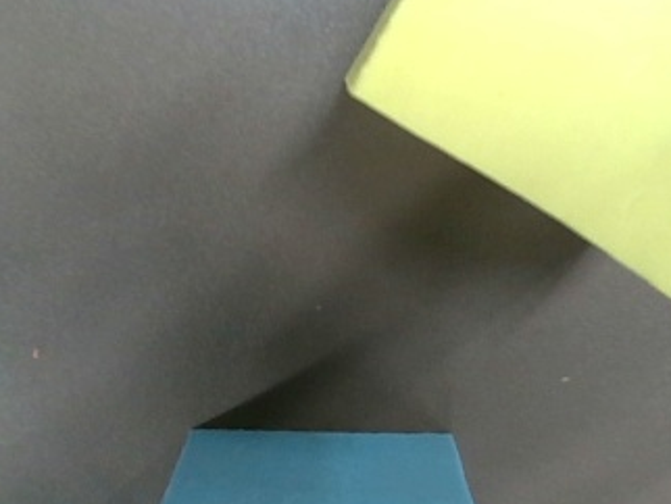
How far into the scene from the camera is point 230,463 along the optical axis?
0.531 ft

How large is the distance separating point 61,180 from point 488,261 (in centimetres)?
8.9

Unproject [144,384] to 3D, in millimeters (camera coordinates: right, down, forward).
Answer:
(-42, 29, 177)

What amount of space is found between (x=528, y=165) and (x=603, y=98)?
12mm

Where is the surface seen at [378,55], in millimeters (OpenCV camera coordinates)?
(5, -24, 103)

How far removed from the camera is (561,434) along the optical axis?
0.585ft

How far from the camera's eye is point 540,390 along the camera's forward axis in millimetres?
176

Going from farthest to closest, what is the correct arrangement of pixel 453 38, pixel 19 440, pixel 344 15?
pixel 19 440 → pixel 344 15 → pixel 453 38

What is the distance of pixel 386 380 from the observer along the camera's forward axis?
17.6cm

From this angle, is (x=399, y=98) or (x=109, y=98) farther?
(x=109, y=98)

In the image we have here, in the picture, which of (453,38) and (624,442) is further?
(624,442)

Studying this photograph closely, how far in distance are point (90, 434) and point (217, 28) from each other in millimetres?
91

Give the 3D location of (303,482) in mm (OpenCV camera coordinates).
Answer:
(-6, 46, 156)

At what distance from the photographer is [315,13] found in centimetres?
16.0

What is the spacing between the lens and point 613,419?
6.98 inches

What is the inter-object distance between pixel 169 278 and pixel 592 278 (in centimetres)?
8.9

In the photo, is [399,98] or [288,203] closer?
[399,98]

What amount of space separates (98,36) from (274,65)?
1.32 inches

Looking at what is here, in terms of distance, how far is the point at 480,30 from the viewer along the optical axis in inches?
4.00

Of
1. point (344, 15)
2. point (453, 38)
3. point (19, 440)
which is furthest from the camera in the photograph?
point (19, 440)

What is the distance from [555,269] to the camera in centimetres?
17.0

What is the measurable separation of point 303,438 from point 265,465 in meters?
0.015

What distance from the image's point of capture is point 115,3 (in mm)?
160
